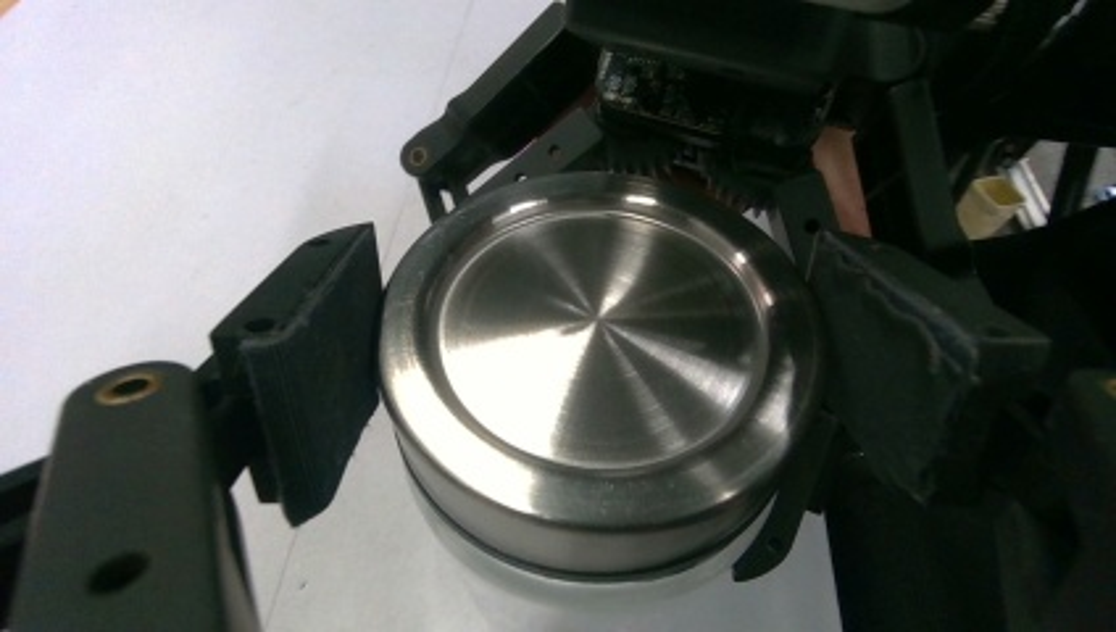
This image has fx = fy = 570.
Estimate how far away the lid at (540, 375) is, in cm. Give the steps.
True span ≈ 6.4 cm
Edges: (382, 375), (817, 375)
Apparent span = 817 - 382 = 435 px
Distance = focal length · true span / apparent span = 570 · 6.4 / 435 = 8.4 cm
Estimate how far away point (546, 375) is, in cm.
8.3
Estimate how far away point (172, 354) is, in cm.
24.6
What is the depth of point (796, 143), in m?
0.114
